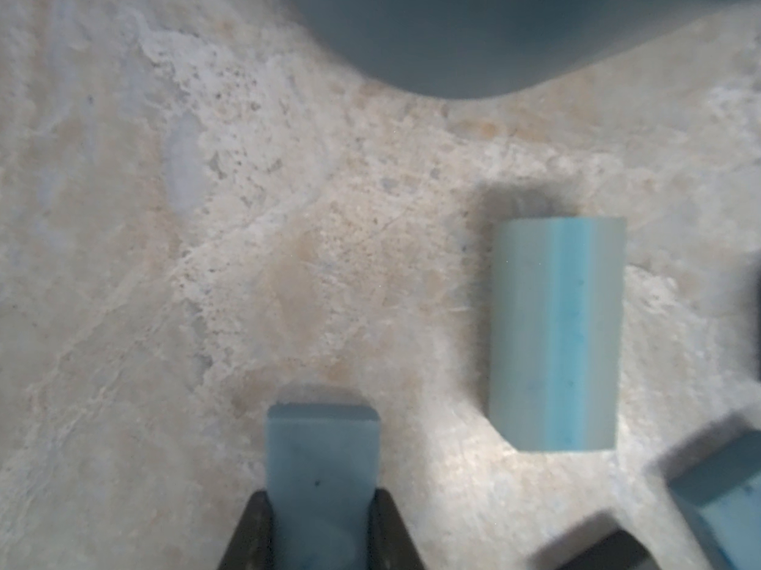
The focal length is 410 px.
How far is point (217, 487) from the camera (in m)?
0.097
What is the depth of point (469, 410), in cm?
9.6
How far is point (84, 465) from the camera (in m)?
0.097
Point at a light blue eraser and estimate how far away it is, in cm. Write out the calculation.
Position in the image: (556, 258)
Edges: (553, 451), (559, 218)
Size in pixels = √((559 - 553)² + (451 - 218)²) = 233 px
Physical size ≈ 4.3 cm
Depth = focal length · physical size / size in pixels = 410 · 4.3 / 233 = 7.6 cm
